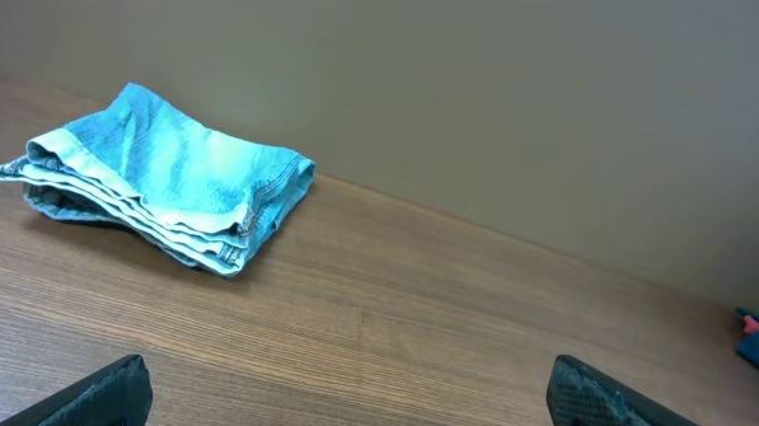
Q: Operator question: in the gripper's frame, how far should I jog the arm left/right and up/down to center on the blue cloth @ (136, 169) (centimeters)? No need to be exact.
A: The alignment correction needed for the blue cloth @ (136, 169) in the gripper's own frame is 21cm to the left and 5cm down.
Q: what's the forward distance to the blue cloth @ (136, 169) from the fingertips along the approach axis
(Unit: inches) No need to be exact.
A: About 12in.
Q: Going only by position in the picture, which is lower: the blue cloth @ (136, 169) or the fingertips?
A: In the picture, the fingertips appear lower than the blue cloth @ (136, 169).
